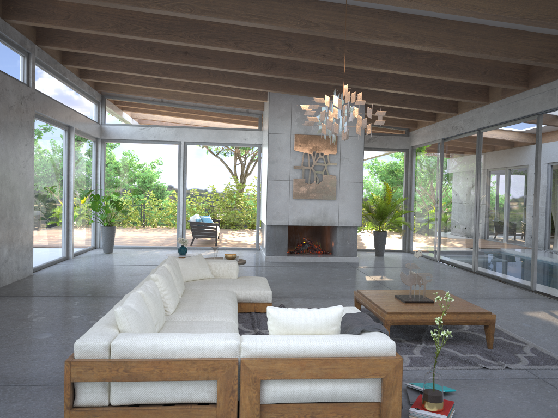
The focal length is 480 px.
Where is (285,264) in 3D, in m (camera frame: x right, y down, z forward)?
(0.14, 1.12, 9.80)

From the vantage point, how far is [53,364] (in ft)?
12.5

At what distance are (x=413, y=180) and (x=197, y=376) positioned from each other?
10.5m

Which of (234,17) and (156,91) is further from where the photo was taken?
(156,91)

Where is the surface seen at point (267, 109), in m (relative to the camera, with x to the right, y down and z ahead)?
(-0.25, -2.17, 10.47)

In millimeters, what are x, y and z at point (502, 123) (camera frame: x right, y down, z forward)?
(3905, -1489, 8436)

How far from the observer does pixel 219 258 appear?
714cm

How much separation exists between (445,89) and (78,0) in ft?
19.8

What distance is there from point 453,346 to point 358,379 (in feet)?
6.49

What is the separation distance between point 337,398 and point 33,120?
702 cm

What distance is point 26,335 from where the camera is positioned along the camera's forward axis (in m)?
4.58

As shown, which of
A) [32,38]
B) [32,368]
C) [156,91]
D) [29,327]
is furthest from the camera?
[156,91]

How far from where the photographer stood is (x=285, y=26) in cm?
591

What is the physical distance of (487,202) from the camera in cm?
891

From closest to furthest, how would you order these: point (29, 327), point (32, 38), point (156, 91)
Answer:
point (29, 327)
point (32, 38)
point (156, 91)

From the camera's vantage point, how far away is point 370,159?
40.9 ft

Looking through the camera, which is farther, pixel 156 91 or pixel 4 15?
pixel 156 91

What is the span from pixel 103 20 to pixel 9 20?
1296 millimetres

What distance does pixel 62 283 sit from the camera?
722 centimetres

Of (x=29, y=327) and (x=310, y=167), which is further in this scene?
(x=310, y=167)

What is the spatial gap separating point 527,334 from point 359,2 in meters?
4.23

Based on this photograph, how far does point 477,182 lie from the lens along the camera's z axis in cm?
929

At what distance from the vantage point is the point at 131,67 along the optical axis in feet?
30.1
